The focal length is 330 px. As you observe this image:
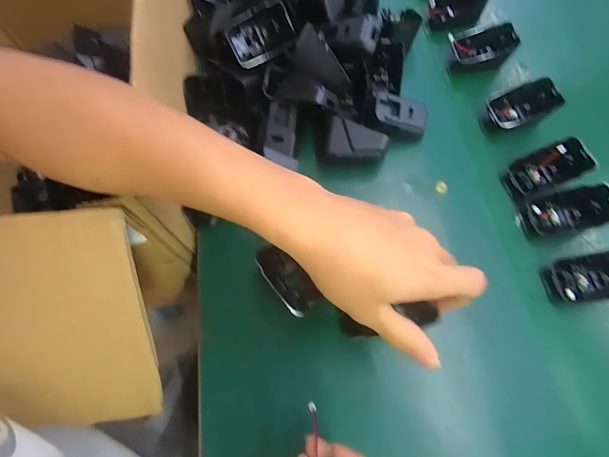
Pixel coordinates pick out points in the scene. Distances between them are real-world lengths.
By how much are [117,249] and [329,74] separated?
0.254m

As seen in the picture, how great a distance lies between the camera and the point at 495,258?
0.961m

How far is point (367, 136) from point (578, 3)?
69.8 centimetres

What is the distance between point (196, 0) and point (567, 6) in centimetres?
75.6

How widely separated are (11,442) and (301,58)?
1.290 feet

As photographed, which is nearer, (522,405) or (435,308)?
(435,308)

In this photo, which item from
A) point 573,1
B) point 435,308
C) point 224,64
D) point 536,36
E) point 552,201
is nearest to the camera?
point 435,308

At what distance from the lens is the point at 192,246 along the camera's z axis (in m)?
0.350

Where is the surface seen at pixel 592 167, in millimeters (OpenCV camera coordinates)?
(278, -59, 323)

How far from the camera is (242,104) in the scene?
365mm

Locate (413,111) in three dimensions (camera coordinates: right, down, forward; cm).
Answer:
(11.6, -12.5, 35.6)

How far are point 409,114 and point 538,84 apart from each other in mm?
153

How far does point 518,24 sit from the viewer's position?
809 mm

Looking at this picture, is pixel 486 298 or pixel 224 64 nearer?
pixel 224 64

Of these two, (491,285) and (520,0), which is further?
(491,285)

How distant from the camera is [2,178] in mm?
215

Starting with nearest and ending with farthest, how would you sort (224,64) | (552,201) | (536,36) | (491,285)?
(552,201), (224,64), (536,36), (491,285)

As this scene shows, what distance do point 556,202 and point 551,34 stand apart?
62.6 cm

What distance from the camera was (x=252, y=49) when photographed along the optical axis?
384 mm

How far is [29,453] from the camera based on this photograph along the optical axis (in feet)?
0.759

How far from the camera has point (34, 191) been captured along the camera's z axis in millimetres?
226

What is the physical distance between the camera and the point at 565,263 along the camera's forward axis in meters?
0.315

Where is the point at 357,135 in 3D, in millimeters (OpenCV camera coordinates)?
(54, -94, 337)
